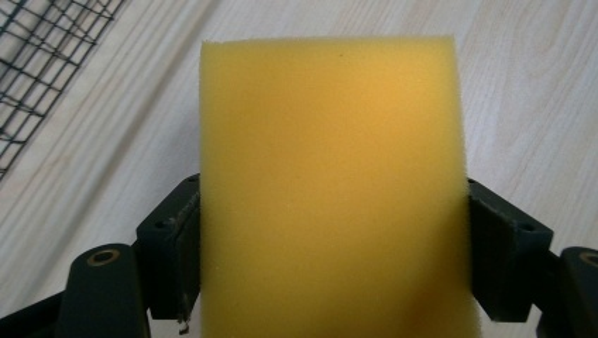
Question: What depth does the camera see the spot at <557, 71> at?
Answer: Roughly 14.6cm.

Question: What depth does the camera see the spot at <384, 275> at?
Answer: Roughly 7.4cm.

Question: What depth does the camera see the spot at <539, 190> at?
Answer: Roughly 13.8cm.

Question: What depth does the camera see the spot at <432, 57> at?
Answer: Roughly 7.8cm.

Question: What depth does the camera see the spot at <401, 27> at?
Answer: Roughly 14.6cm.

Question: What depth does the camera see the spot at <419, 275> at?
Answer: Roughly 7.5cm.

